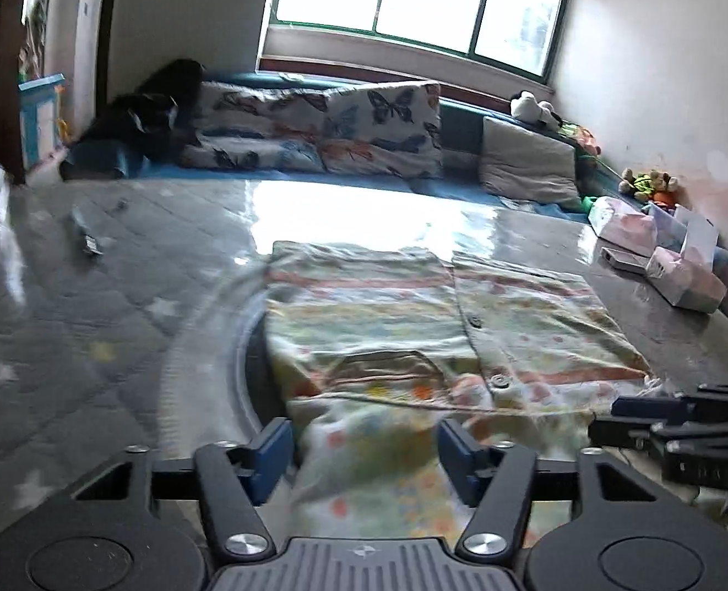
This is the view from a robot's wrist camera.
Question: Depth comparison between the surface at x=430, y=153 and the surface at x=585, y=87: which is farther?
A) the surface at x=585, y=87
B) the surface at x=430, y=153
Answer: A

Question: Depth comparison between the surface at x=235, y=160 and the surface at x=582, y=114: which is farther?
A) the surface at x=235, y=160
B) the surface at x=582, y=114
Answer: B

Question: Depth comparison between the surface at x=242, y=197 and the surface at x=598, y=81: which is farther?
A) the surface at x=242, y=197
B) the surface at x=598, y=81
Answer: B

